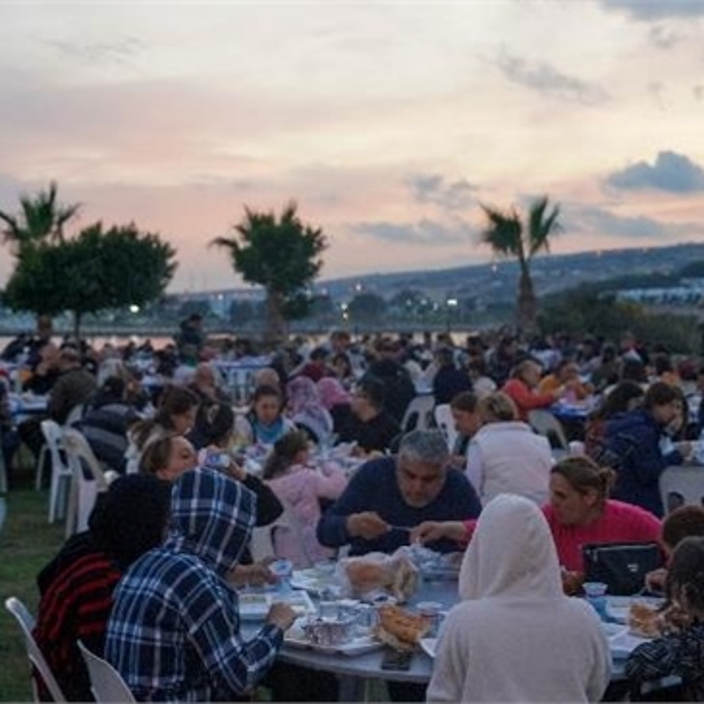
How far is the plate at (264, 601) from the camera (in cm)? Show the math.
Edge pixels: (238, 608), (313, 603)
True size ≈ 26.5 cm
Apparent size = √((313 − 238)² + (608 − 603)²) = 75 px
Focal length ≈ 1330 px
Distance from the camera = focal length × true size / apparent size = 1330 × 26.5 / 75 = 469.9 cm
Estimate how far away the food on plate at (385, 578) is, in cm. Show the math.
Edge pixels: (344, 575), (418, 575)
True size ≈ 26.8 cm
Apparent size = 418 − 344 = 74 px
Distance from the camera = focal length × true size / apparent size = 1330 × 26.8 / 74 = 481.7 cm
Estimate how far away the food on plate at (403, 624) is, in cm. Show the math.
Edge pixels: (375, 625), (431, 625)
True size ≈ 17.2 cm
Apparent size = 431 − 375 = 56 px
Distance from the camera = focal length × true size / apparent size = 1330 × 17.2 / 56 = 408.5 cm
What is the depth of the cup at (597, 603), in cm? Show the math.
Edge pixels: (597, 582), (602, 620)
True size ≈ 13.5 cm
Apparent size = √((602 − 597)² + (620 − 582)²) = 38 px
Distance from the camera = focal length × true size / apparent size = 1330 × 13.5 / 38 = 472.5 cm
